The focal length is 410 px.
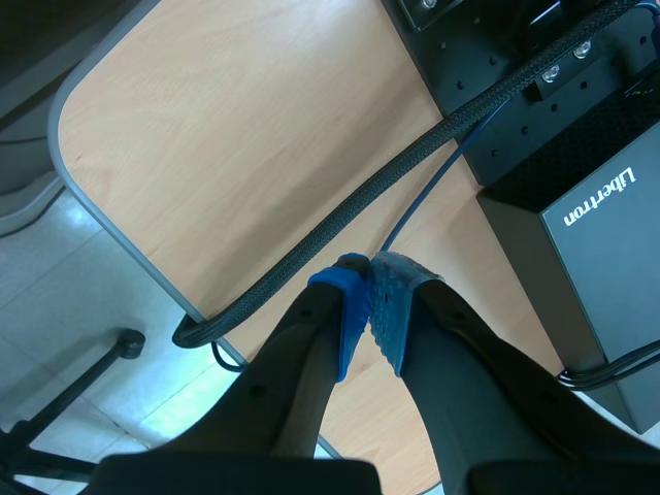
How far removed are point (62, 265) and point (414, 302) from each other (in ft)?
3.80

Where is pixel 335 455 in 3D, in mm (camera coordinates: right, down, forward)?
(2, 191, 385)

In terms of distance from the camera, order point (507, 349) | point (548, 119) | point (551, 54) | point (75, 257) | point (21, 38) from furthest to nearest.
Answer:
point (75, 257)
point (21, 38)
point (548, 119)
point (551, 54)
point (507, 349)

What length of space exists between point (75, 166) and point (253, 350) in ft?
0.60

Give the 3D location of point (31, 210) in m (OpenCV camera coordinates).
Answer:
(-0.723, -0.107, 0.960)

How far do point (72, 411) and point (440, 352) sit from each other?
1.36 m

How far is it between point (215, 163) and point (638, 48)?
1.149 feet

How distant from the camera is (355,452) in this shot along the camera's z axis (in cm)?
38.9

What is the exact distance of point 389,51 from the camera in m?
0.29

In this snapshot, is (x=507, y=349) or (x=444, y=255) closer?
(x=507, y=349)

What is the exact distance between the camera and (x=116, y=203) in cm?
27.6

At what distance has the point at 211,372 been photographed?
1.20m

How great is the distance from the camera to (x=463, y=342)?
0.08 meters

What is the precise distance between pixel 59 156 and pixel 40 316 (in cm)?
100.2

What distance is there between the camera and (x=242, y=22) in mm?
261

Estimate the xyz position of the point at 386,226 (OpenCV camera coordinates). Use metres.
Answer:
(0.042, -0.024, 0.327)

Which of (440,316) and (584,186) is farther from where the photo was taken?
(584,186)

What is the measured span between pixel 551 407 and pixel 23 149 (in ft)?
2.52

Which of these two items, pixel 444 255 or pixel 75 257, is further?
pixel 75 257

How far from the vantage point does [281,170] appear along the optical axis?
0.970 feet

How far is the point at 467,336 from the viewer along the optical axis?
8.3cm

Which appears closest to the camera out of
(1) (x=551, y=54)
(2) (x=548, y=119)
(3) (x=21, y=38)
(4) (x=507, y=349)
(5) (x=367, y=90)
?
(4) (x=507, y=349)

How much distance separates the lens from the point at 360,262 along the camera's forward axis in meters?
0.12
